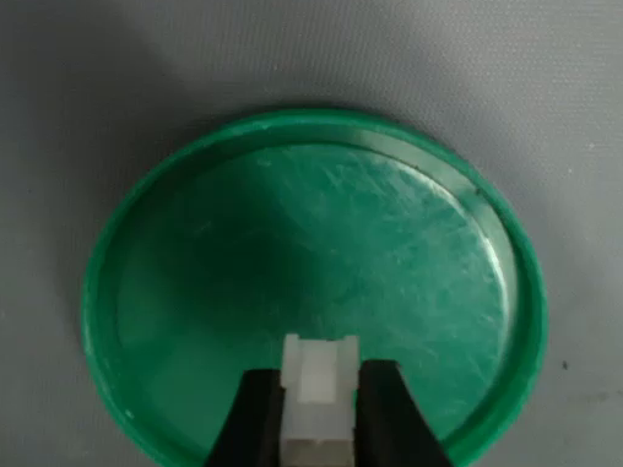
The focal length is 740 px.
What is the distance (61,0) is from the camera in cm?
12.4

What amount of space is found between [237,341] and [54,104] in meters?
0.06

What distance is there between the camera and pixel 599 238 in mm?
137

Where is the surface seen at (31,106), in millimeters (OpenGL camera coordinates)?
(-50, 23, -132)

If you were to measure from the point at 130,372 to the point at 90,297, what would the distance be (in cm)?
1.9

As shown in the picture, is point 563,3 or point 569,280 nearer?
point 563,3

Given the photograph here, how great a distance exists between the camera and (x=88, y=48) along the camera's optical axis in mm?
127

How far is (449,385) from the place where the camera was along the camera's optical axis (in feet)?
0.34

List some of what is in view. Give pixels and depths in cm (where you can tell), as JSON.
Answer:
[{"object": "green lid", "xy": [391, 254], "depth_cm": 13.9}, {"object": "white terminal", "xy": [318, 380]}]

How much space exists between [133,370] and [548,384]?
84 millimetres

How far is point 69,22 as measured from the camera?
126 mm

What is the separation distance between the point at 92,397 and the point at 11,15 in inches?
3.08

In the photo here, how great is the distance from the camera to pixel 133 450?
0.16 meters

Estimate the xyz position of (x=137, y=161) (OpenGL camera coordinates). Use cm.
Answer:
(-3.2, 1.3, -13.6)

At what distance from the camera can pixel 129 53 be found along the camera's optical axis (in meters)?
0.13

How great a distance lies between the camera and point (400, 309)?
144mm
